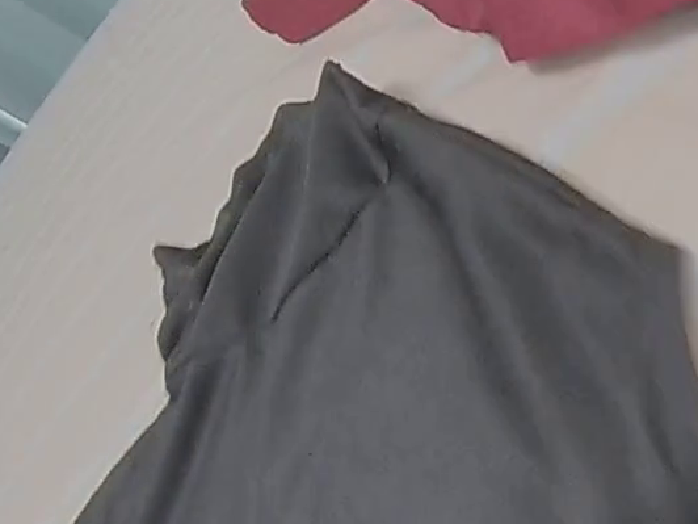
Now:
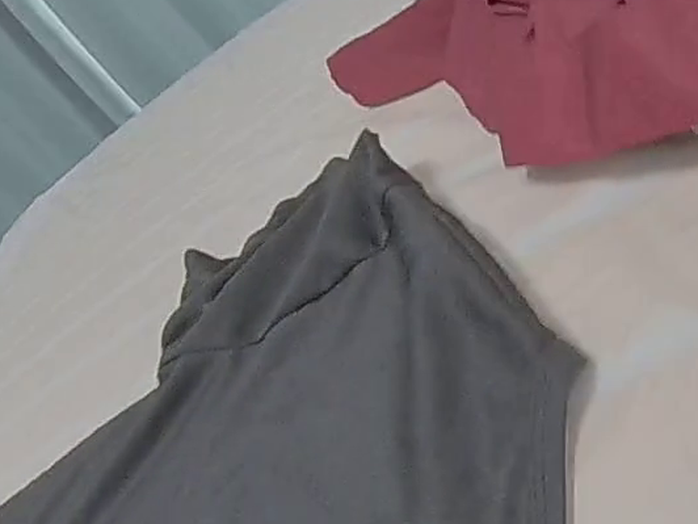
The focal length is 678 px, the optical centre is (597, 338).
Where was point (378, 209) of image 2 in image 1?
[371, 143]
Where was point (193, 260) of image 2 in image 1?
[164, 257]
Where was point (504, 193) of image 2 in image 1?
[513, 93]
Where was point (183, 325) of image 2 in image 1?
[177, 328]
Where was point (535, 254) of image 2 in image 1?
[576, 150]
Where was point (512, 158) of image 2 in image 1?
[514, 52]
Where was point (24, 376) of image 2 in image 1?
[6, 431]
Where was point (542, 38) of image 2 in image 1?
out of view
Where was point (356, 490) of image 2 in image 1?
[461, 453]
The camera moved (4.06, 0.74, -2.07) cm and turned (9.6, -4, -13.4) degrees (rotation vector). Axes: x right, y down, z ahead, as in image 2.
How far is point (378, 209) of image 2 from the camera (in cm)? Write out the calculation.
Match in image 1: (371, 143)
Lens distortion: too large to triangulate
Depth by eye: about 28.4 cm
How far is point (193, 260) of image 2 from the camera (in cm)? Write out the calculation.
Match in image 1: (164, 257)
Lens distortion: too large to triangulate
Depth by eye: about 33.8 cm
